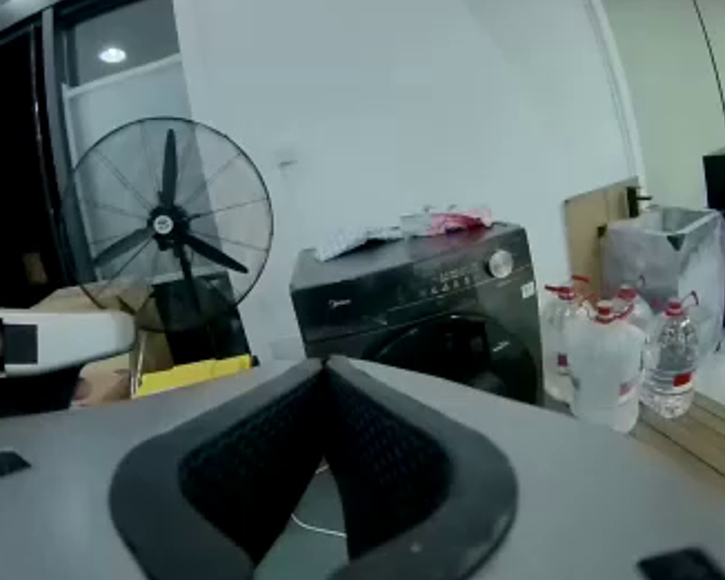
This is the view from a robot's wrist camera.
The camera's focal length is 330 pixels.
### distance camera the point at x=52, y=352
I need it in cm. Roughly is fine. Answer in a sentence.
The depth of the point at x=52, y=352 is 13 centimetres.

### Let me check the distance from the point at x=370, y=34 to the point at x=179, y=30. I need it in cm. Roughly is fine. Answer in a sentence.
The distance from the point at x=370, y=34 to the point at x=179, y=30 is 89 centimetres.

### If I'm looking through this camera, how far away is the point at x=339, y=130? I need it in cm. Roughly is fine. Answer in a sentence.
Looking through the camera, the point at x=339, y=130 is about 132 centimetres away.

